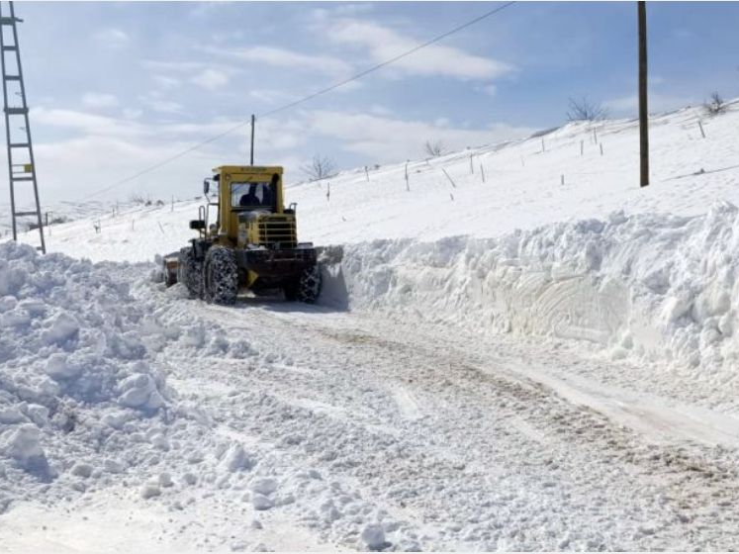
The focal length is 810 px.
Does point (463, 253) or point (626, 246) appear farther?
point (463, 253)

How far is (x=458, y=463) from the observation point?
6.05 m

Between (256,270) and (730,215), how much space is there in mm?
8997

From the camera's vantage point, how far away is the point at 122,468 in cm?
582

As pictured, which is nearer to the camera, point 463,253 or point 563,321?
point 563,321

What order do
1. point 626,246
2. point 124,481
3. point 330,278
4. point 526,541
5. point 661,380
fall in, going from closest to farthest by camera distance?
point 526,541 → point 124,481 → point 661,380 → point 626,246 → point 330,278

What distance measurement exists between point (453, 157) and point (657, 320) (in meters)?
36.8

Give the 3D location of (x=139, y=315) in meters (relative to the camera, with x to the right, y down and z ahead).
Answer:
(-3.04, 0.51, 10.94)

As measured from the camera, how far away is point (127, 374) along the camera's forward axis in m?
7.27

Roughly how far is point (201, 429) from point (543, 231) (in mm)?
8136

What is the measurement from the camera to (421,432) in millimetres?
6902

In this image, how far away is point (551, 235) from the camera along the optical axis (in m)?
12.9

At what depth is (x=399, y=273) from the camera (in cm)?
1593

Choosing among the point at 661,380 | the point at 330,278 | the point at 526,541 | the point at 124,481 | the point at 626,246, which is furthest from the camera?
the point at 330,278

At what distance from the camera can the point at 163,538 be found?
4.74 meters

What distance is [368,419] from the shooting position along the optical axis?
7.27m

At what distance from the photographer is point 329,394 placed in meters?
8.22

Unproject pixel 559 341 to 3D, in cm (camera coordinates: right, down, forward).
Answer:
(266, 91, 1131)

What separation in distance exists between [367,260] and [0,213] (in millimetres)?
71172

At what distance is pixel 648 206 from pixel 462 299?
12.7 ft

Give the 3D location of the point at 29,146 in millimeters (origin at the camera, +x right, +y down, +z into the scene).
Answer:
(-11322, -4332, 27595)

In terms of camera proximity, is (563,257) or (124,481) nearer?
(124,481)

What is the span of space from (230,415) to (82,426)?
1.28m
